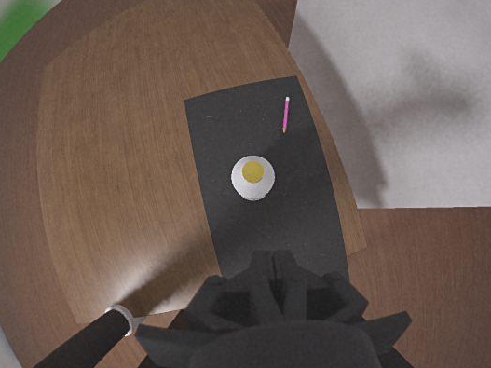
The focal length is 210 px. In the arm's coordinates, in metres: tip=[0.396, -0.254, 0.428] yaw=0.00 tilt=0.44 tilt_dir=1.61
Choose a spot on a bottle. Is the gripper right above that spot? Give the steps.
Bottle: pixel (252, 176)
Where the gripper would land: (258, 223)
Gap right in the image ≈ -0.009 m
Gap up in the image ≈ 0.074 m
Image right, in the arm's axes = (cos(yaw), sin(yaw)) = (cos(0.00), sin(0.00)) = (1.000, 0.000)
Image up, in the arm's axes = (-sin(yaw), cos(yaw)) = (0.000, 1.000)
Move = gap right · image right + gap up · image up = -0.009 · (1.000, 0.000) + 0.074 · (0.000, 1.000) = (-0.009, 0.074) m
Target = tip + move = (0.396, -0.254) + (-0.009, 0.074) = (0.387, -0.180) m
Length of the move = √((-0.009)² + 0.074²) = 0.075 m
Lined up (within 0.02 m)? 0.075 ≥ 0.02, so no
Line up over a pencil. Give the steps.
Pencil: pixel (285, 115)
Where the gripper would land: (258, 223)
Gap right in the image ≈ 0.064 m
Gap up in the image ≈ 0.233 m
Image right, in the arm's axes = (cos(yaw), sin(yaw)) = (cos(0.00), sin(0.00)) = (1.000, 0.000)
Image up, in the arm's axes = (-sin(yaw), cos(yaw)) = (0.000, 1.000)
Move = gap right · image right + gap up · image up = 0.064 · (1.000, 0.000) + 0.233 · (0.000, 1.000) = (0.064, 0.233) m
Target = tip + move = (0.396, -0.254) + (0.064, 0.233) = (0.460, -0.021) m
Length of the move = √(0.064² + 0.233²) = 0.242 m
Already lined up (within 0.02 m)? 0.242 ≥ 0.02, so no
